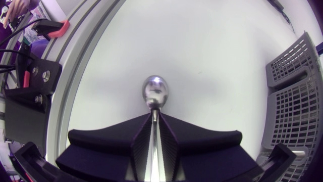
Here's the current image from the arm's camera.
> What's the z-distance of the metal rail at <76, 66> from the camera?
4.7 inches
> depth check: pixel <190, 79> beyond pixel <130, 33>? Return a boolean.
False
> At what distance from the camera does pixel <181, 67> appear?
5.4 inches
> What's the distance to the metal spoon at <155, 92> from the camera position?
4.5 inches
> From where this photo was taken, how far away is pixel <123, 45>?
5.8 inches
